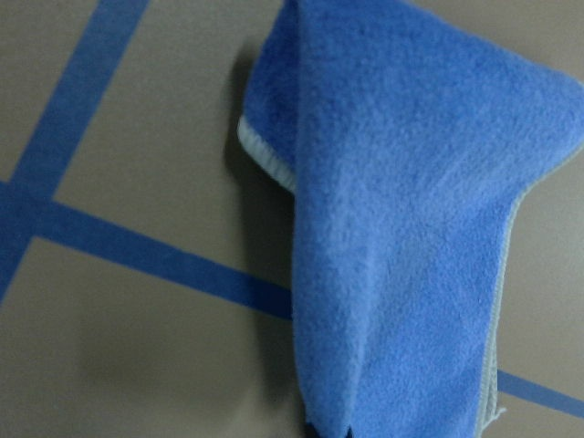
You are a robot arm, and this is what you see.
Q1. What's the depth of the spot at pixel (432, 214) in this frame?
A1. 15.4cm

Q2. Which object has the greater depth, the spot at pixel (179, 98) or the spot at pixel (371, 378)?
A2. the spot at pixel (371, 378)

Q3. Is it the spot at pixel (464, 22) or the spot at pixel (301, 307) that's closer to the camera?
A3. the spot at pixel (301, 307)

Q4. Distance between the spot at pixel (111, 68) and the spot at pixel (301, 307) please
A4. 8.5cm

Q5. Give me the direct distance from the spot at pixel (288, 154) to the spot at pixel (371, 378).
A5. 9.5cm

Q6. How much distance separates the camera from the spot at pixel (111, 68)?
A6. 11.2cm

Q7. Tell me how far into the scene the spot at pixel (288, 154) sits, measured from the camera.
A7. 12.7cm

